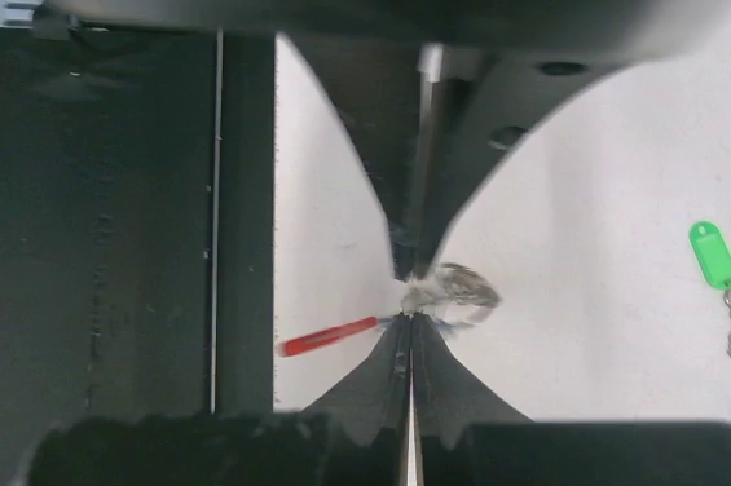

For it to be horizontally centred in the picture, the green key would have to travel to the left.
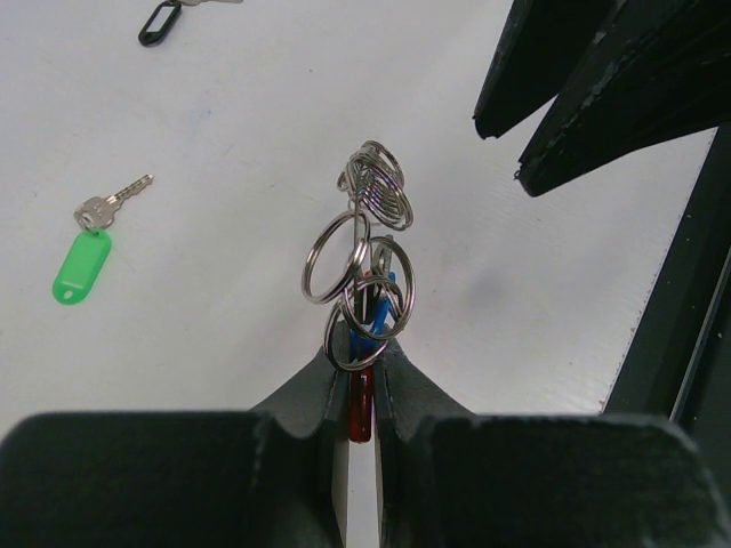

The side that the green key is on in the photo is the left.
